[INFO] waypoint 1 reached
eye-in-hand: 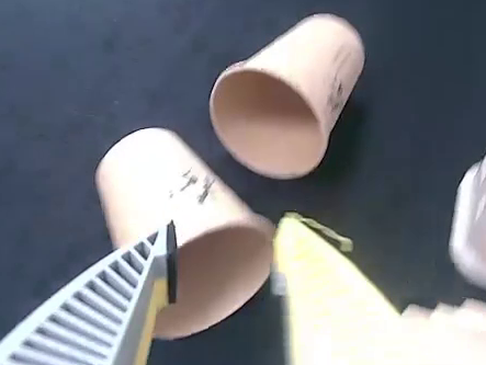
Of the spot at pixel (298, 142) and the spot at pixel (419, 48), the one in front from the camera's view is the spot at pixel (298, 142).
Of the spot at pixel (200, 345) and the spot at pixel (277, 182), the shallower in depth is the spot at pixel (200, 345).
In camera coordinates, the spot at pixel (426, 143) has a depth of 0.301 m.
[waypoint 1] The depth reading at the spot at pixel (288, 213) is 0.280 m.
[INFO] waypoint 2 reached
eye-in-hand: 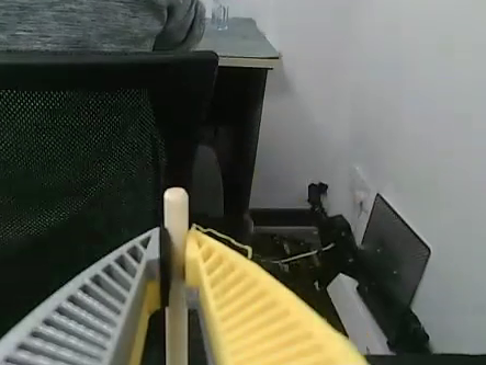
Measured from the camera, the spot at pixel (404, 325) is 1.223 m away.
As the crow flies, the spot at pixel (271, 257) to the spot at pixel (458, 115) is 0.762 m.
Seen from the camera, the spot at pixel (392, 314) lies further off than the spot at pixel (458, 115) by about 0.196 m.
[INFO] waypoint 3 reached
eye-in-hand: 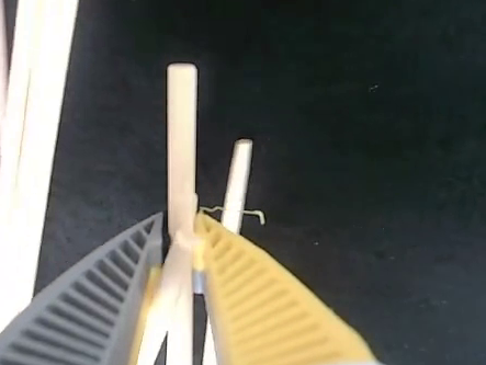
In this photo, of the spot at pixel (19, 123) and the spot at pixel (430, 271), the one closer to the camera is the spot at pixel (19, 123).
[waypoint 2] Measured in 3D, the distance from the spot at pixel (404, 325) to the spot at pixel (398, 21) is 0.736 m.
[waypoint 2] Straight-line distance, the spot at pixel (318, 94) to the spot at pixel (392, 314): 0.690 m.
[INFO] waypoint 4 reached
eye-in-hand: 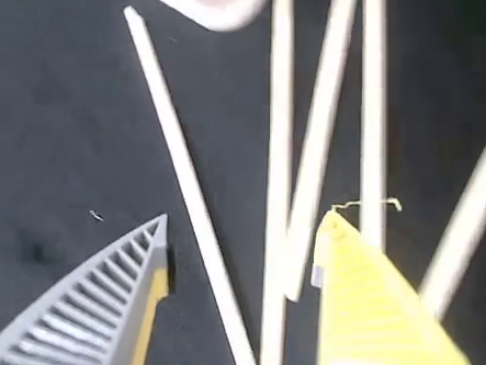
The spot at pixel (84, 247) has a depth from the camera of 0.227 m.
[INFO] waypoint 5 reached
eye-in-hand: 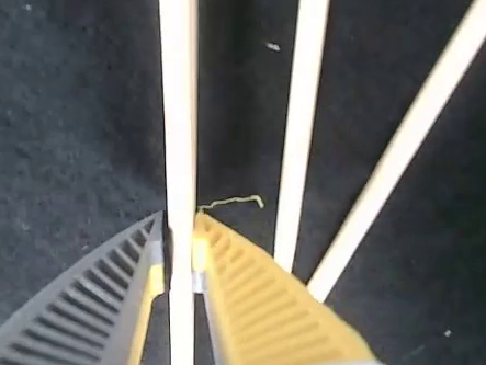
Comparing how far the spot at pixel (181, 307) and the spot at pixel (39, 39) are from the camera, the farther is the spot at pixel (181, 307).
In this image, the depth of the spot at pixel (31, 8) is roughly 0.102 m.
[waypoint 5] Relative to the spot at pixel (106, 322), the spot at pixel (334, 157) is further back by 0.039 m.
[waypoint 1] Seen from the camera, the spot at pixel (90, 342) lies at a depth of 0.087 m.
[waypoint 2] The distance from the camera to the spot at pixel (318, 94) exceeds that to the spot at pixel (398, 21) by 0.320 m.
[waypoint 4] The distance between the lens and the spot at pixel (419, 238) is 0.192 m.
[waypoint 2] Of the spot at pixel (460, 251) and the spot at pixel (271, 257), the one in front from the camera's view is the spot at pixel (460, 251).
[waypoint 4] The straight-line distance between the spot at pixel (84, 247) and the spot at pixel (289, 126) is 0.108 m.
